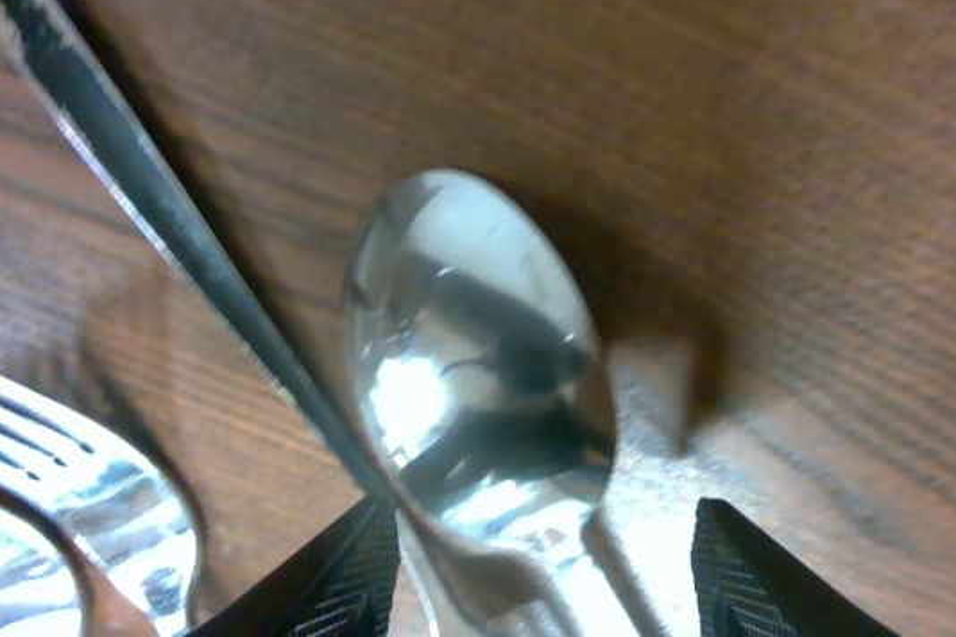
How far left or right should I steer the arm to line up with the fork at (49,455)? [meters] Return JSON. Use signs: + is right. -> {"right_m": -0.096}
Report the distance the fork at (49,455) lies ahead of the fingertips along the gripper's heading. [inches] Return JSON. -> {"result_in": 0.7}
